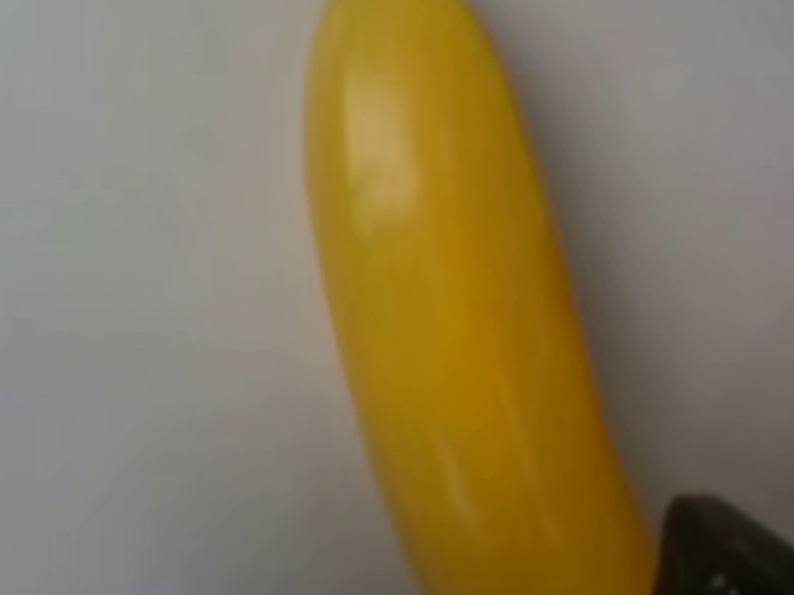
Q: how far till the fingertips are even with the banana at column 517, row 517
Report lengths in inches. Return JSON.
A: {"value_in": 0.9}
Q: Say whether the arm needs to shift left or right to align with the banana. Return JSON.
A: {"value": "right"}
